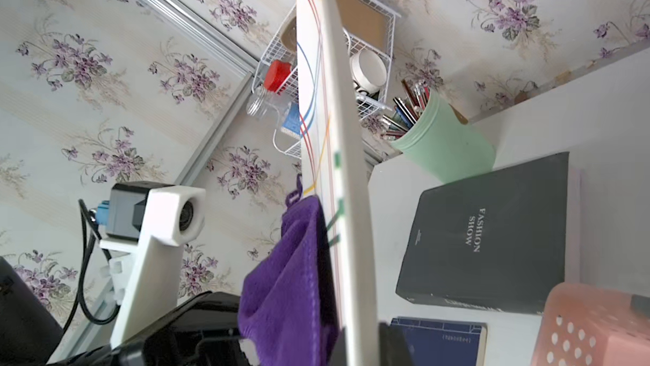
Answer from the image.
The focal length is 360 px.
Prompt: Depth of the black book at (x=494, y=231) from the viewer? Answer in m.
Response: 0.474 m

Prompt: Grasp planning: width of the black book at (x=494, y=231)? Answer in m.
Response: 0.177 m

